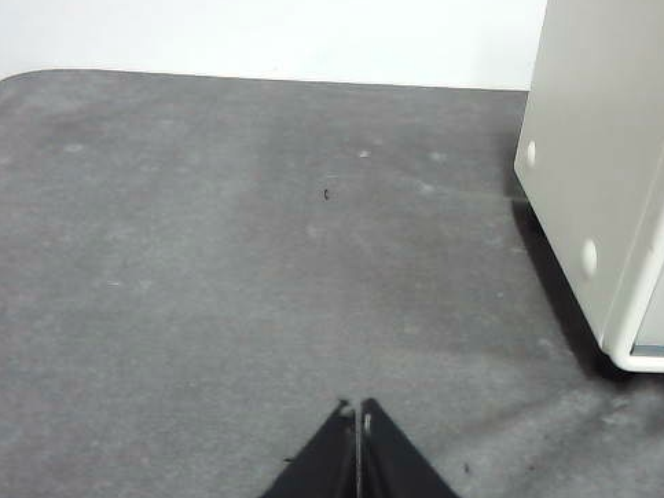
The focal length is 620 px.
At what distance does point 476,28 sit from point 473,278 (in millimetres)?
411

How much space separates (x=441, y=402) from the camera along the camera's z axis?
290 millimetres

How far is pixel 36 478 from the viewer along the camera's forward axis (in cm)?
25.2

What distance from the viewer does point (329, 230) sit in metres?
0.431

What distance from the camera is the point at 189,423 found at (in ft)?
0.910

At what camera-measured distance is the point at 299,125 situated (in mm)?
601

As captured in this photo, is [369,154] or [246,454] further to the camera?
[369,154]

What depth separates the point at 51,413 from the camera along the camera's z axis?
28.2 centimetres

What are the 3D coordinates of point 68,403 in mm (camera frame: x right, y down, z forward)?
(-119, 70, 287)

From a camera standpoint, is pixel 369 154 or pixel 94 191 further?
pixel 369 154

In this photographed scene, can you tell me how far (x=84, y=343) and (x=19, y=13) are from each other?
0.542 meters

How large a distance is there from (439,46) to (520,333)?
1.507 feet

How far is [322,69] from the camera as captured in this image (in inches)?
28.59

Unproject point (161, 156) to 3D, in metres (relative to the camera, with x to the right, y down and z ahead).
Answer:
(-0.142, -0.078, 0.534)

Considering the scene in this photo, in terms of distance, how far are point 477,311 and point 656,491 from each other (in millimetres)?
132

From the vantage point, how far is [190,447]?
0.872 ft

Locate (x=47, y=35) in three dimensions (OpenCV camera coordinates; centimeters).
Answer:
(-31.8, -23.9, 72.6)

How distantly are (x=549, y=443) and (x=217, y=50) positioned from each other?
1.948 feet

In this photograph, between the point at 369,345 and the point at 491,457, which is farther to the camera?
the point at 369,345

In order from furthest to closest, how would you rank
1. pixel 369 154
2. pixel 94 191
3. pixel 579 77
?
1. pixel 369 154
2. pixel 94 191
3. pixel 579 77

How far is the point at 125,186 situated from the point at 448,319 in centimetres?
27.4

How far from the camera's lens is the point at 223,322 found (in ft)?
1.117

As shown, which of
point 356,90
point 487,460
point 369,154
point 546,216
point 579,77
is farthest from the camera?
point 356,90
